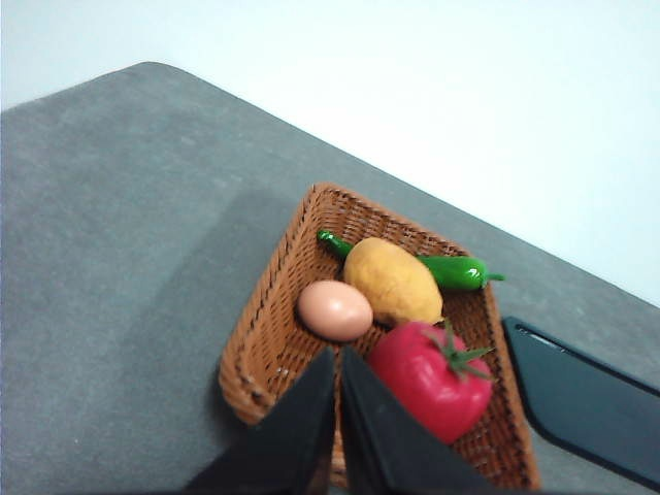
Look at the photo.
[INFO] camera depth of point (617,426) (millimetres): 472
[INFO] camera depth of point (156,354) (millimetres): 299
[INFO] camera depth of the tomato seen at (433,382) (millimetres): 281
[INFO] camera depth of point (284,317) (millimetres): 338
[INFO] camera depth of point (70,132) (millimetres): 450
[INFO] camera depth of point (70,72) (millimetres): 711
